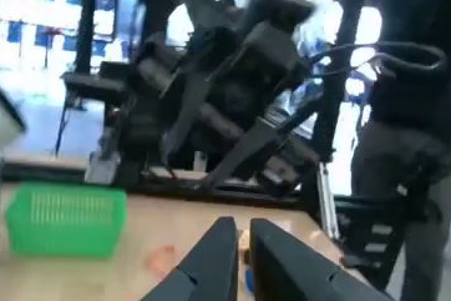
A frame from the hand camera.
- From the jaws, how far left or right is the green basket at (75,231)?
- left: 180 millimeters
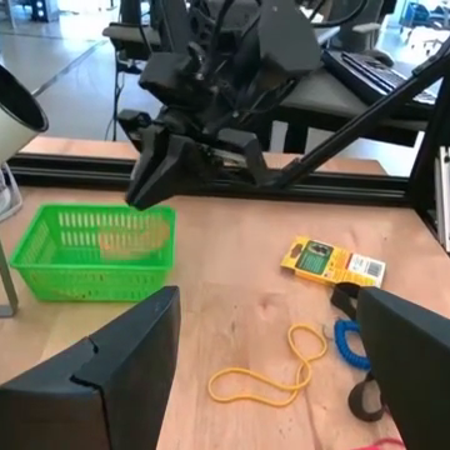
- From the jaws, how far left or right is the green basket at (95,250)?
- left: 177 millimeters
